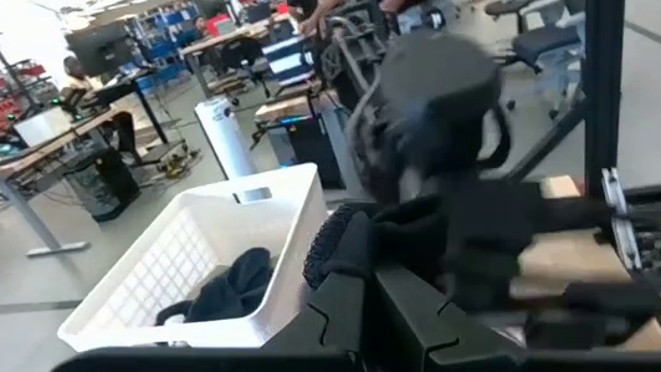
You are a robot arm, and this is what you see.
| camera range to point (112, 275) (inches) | 23.8 |
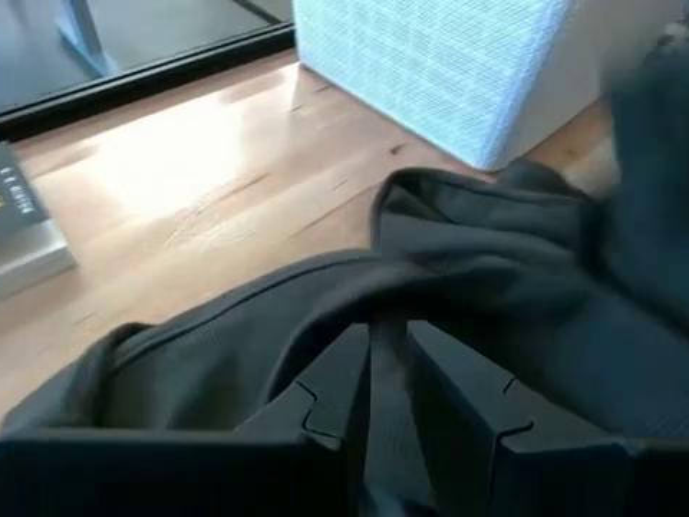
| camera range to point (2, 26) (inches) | 95.6 |
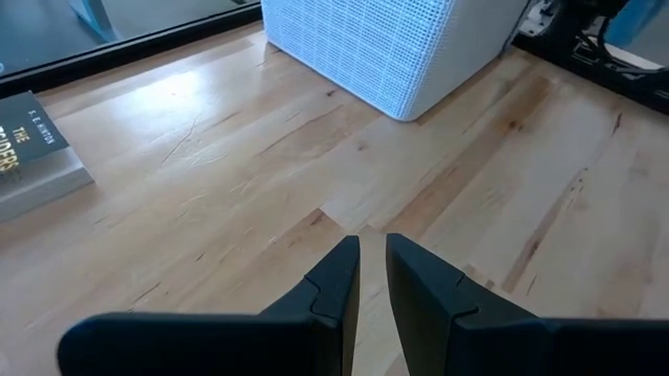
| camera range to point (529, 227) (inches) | 13.6 |
